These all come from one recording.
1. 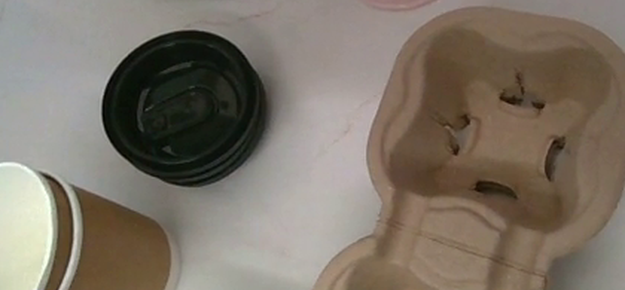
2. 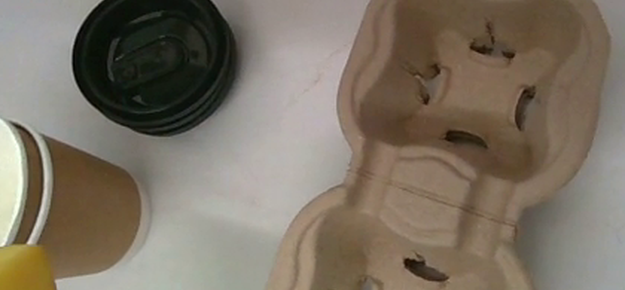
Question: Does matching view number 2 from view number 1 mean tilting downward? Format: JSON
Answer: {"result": "yes"}

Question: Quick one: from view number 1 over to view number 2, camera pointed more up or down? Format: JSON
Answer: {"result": "down"}

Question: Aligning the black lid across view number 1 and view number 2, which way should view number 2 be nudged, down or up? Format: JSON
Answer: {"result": "down"}

